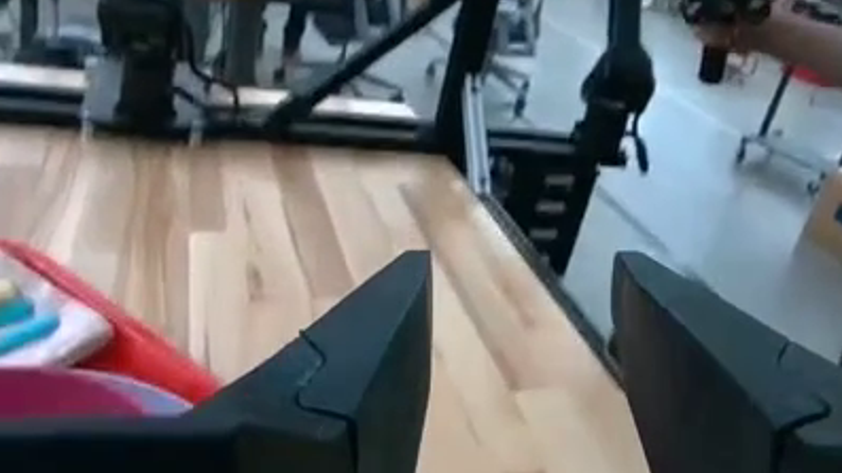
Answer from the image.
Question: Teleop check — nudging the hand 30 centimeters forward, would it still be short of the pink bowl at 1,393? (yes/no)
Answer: no

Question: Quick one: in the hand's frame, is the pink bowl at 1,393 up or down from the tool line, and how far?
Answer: down 15.2 centimeters

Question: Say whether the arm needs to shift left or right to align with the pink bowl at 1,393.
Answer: left

